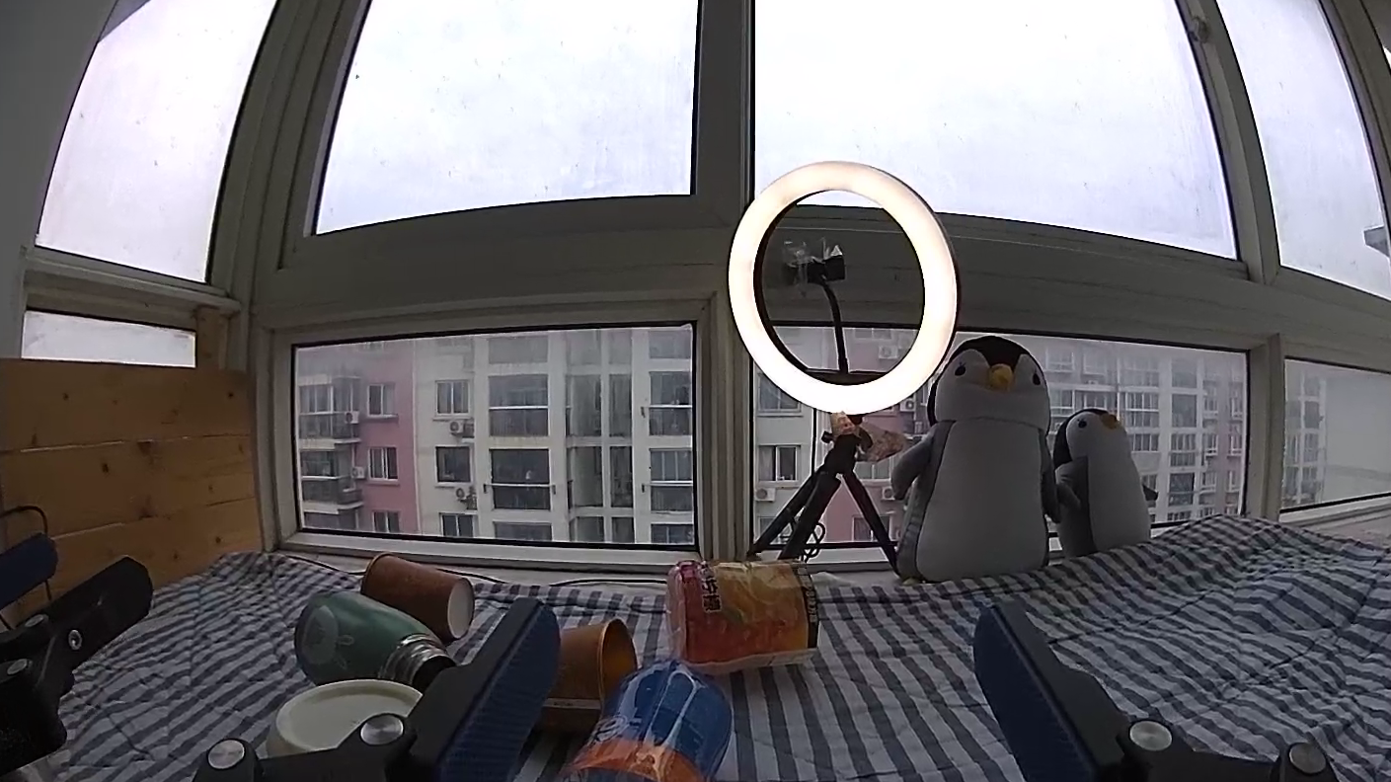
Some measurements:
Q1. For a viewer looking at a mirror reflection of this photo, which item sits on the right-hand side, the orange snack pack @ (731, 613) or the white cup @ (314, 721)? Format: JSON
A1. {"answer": "the white cup"}

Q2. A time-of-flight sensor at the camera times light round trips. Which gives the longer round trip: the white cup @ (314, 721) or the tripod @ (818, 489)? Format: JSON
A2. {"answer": "the tripod"}

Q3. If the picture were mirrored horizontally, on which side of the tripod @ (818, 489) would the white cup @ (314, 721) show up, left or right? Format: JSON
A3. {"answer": "right"}

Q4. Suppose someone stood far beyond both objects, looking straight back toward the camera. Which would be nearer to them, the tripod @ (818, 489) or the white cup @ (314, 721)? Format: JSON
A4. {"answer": "the tripod"}

